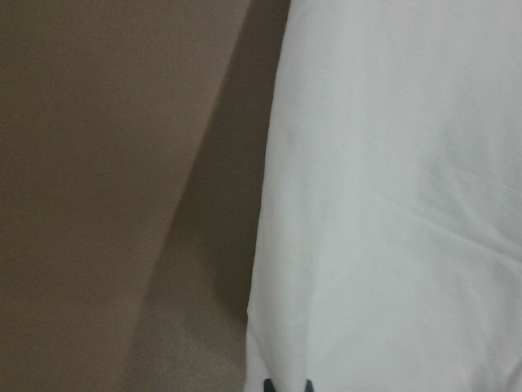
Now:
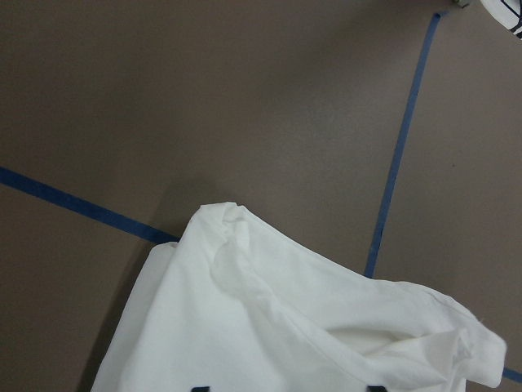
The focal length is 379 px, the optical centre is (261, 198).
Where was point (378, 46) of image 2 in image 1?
out of view
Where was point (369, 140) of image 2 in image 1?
out of view
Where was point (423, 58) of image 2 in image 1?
out of view
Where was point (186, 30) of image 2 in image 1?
out of view
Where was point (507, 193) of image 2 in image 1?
out of view
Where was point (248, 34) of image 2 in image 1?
out of view
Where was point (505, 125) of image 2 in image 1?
out of view
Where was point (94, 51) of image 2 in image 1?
out of view
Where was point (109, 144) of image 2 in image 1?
out of view
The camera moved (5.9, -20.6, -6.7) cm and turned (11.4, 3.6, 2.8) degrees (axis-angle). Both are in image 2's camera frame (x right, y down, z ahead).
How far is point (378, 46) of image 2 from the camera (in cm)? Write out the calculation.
Same point in image 1: out of view, so can't triangulate
Estimated depth ~ 38.9 cm
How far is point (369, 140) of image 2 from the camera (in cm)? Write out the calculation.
Same point in image 1: out of view, so can't triangulate
Estimated depth ~ 36.8 cm
